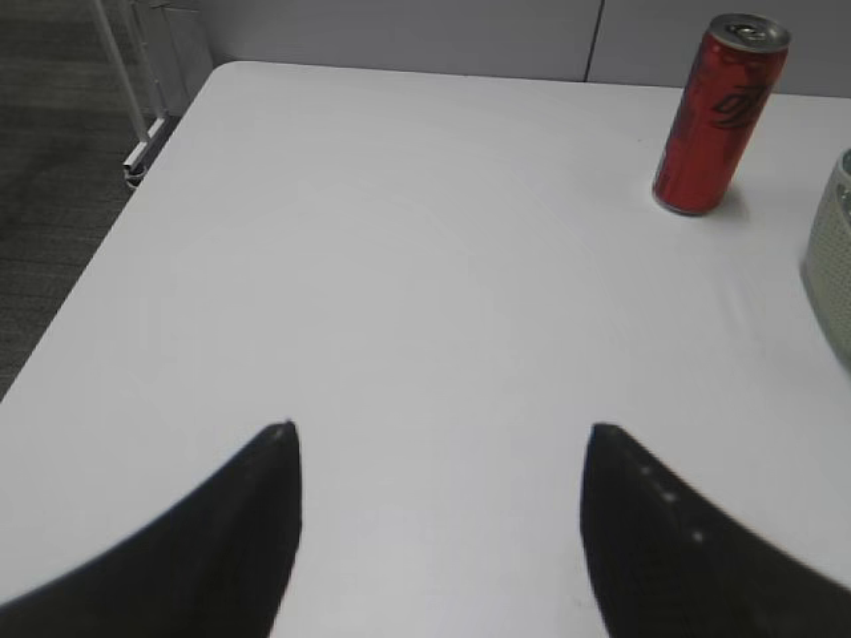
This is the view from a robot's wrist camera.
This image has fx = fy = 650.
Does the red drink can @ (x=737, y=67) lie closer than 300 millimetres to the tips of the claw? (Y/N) N
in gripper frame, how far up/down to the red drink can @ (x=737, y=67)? 65 millimetres up
